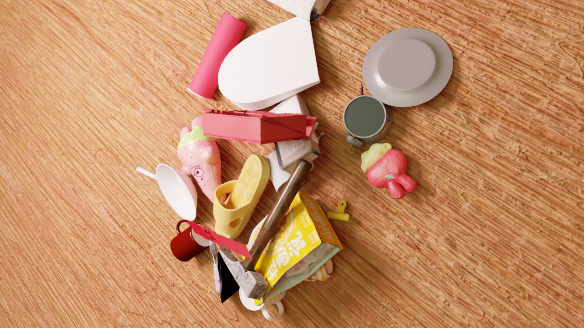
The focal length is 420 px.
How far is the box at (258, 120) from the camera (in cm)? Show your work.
Edge pixels: (291, 18), (290, 140)
Physical span parallel to the image plane ≈ 27.0 cm
Span in pixels = √((291 − 290)² + (140 − 18)²) = 122 px
Distance = focal length × physical span ÷ span in pixels = 420 × 27.0 ÷ 122 = 93.0 cm
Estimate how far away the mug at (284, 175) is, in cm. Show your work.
Edge pixels: (275, 189), (313, 162)
Physical span parallel to the image plane ≈ 11.1 cm
Span in pixels = √((313 − 275)² + (189 − 162)²) = 47 px
Distance = focal length × physical span ÷ span in pixels = 420 × 11.1 ÷ 47 = 99.2 cm
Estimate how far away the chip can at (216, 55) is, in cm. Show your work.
Edge pixels: (235, 17), (197, 96)
Physical span parallel to the image plane ≈ 22.9 cm
Span in pixels = √((235 − 197)² + (96 − 17)²) = 88 px
Distance = focal length × physical span ÷ span in pixels = 420 × 22.9 ÷ 88 = 109.3 cm
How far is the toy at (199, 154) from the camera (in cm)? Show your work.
Edge pixels: (197, 117), (213, 201)
Physical span parallel to the image plane ≈ 22.4 cm
Span in pixels = √((213 − 197)² + (201 − 117)²) = 86 px
Distance = focal length × physical span ÷ span in pixels = 420 × 22.4 ÷ 86 = 109.4 cm
